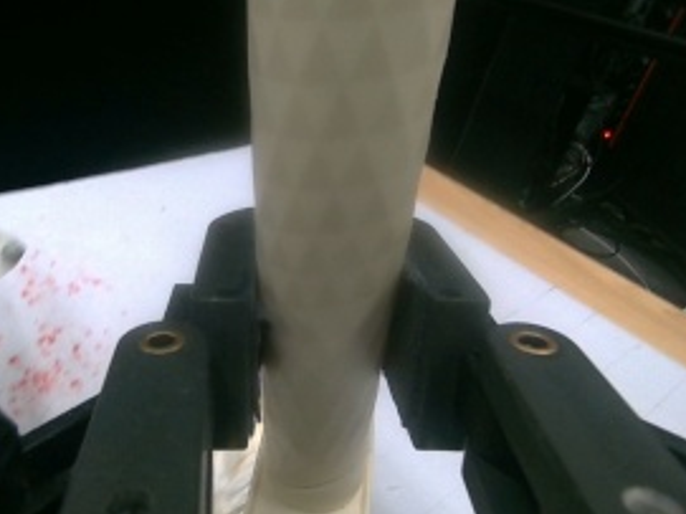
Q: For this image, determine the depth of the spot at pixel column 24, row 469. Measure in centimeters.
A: Roughly 6.0 centimeters.
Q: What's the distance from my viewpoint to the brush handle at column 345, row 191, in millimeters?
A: Roughly 72 millimeters.
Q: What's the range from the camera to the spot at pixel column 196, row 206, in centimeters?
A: Close to 40.7 centimeters.
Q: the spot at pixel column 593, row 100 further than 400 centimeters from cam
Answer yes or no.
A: No.
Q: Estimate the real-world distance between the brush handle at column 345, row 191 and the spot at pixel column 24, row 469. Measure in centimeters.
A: 5.1 centimeters
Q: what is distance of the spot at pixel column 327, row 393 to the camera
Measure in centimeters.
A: The camera is 9.7 centimeters from the spot at pixel column 327, row 393.
